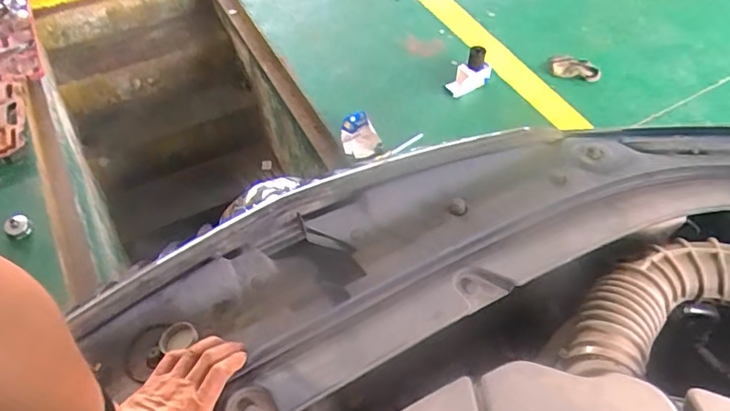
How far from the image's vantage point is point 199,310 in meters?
0.648

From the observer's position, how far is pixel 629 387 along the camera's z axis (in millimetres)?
532

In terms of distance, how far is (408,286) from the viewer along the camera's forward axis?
64.8 cm

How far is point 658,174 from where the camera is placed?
0.748 m

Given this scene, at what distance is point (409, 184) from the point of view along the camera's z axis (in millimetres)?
766

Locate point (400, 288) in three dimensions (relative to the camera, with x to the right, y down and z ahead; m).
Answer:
(0.043, 0.102, 0.650)

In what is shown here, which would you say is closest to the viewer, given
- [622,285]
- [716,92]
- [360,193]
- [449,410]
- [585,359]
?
[449,410]

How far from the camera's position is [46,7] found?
2.346 metres

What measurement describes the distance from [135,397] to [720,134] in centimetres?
85.5

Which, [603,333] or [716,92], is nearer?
[603,333]

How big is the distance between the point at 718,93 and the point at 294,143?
1.606 meters

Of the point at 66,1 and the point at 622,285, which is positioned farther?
the point at 66,1

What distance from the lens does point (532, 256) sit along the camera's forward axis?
0.662m

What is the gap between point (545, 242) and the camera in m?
0.681

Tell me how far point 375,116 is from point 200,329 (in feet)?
5.184

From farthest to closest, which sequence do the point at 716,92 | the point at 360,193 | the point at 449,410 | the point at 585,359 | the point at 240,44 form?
the point at 240,44
the point at 716,92
the point at 360,193
the point at 585,359
the point at 449,410

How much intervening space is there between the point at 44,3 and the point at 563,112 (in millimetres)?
2244

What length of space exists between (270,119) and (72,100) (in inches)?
33.55

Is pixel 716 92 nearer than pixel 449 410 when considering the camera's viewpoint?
No

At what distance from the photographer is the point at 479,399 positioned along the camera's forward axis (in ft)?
1.746

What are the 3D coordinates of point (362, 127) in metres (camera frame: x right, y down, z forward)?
(-0.008, -0.259, 1.770)

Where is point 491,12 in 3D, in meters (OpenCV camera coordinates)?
(0.523, -0.795, 2.185)

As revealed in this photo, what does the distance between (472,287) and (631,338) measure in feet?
0.597
